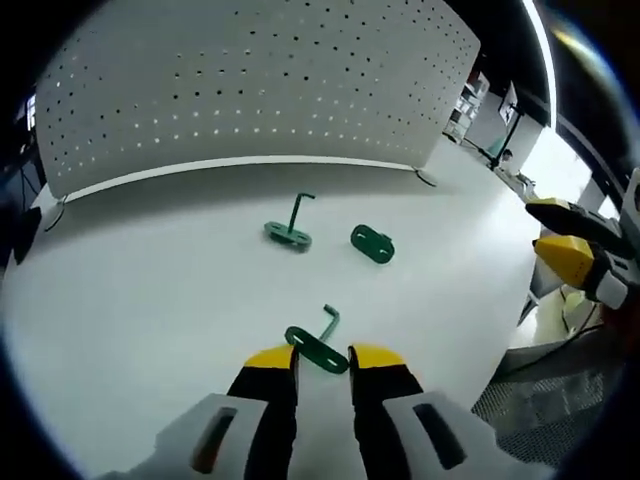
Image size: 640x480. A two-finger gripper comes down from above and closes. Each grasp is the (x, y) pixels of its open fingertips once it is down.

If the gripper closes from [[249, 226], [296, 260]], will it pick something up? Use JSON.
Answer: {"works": false, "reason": "misses"}

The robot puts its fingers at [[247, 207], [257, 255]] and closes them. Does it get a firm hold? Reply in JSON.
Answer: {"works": false, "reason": "misses"}

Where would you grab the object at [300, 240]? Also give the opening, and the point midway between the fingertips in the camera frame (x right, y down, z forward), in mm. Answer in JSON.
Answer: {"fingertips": [[284, 202], [304, 247]], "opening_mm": 60, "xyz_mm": [-26, -22, 193]}

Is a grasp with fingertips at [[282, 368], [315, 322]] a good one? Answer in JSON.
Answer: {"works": true}

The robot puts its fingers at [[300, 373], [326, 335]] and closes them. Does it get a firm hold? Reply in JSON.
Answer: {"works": true}

